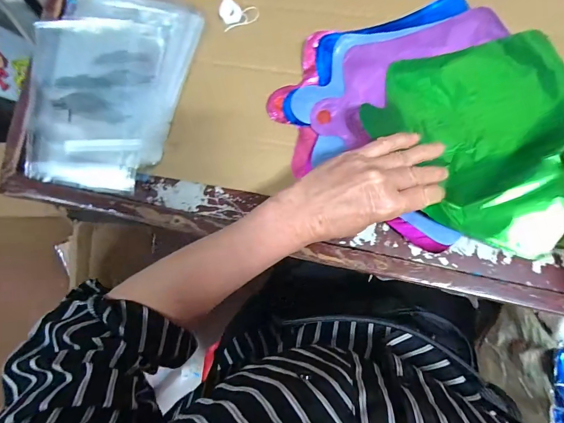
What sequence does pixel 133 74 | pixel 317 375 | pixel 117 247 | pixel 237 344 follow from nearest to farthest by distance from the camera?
1. pixel 317 375
2. pixel 133 74
3. pixel 237 344
4. pixel 117 247

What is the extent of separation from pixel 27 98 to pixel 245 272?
1.127 feet

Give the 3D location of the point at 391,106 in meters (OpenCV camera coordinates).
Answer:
(0.115, -0.110, 0.366)

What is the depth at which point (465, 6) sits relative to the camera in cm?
38.6

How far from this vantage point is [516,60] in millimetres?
365

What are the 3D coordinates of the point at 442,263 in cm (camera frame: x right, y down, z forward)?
(16.6, 5.5, 35.1)

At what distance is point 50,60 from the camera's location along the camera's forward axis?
0.40m

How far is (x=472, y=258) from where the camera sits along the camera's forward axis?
350mm

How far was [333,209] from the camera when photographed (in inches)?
11.50

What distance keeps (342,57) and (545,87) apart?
8.08 inches

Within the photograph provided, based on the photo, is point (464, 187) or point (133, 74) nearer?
point (464, 187)

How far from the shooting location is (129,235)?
2.052ft

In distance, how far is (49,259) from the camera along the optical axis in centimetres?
81.2

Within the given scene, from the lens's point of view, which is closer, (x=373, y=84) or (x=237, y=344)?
(x=373, y=84)

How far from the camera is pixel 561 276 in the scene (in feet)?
1.12

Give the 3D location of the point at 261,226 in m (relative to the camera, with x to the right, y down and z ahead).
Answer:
(-0.019, 0.015, 0.302)

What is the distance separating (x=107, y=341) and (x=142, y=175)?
192 mm

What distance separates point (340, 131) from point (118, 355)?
29.7 cm

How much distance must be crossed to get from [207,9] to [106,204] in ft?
0.83

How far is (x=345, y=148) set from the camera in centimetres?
36.6

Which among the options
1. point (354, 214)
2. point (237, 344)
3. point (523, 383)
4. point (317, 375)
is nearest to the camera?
point (317, 375)

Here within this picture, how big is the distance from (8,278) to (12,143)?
0.47 metres

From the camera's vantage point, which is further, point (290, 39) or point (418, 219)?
point (290, 39)
